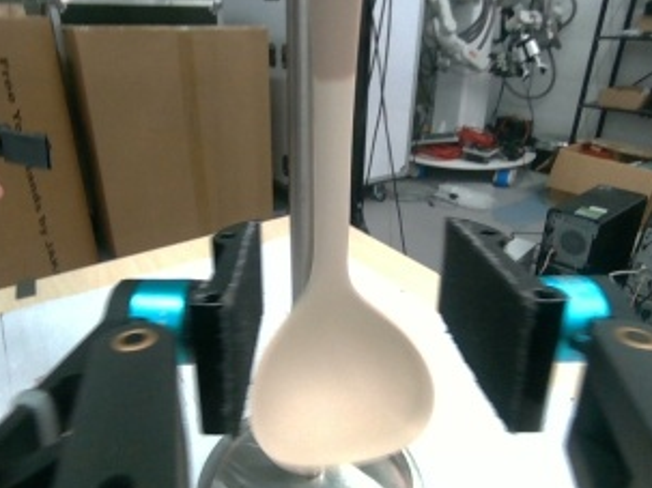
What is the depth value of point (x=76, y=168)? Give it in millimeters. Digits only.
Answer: 1586
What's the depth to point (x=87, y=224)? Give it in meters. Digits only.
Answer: 1.680
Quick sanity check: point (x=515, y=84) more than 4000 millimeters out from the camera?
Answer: No.
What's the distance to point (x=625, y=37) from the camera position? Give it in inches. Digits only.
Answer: 101.8
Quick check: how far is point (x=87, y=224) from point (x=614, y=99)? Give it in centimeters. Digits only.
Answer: 282.8
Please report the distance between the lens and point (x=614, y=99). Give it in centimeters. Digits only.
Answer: 271.7
